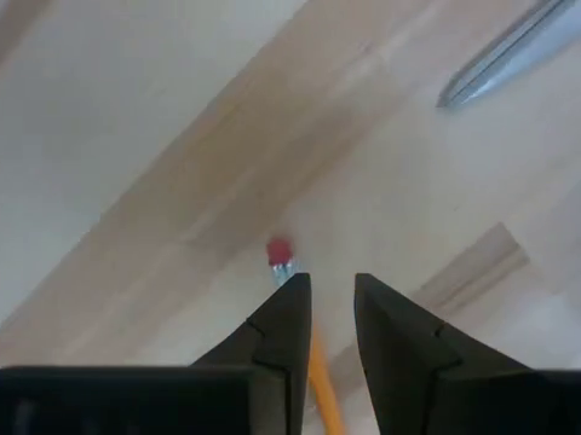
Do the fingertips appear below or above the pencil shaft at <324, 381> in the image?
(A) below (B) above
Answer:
(B)
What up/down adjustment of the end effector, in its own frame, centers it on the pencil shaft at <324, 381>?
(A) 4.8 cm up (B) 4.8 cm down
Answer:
(B)
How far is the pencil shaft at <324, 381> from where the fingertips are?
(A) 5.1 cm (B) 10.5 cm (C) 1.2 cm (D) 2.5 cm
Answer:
(A)
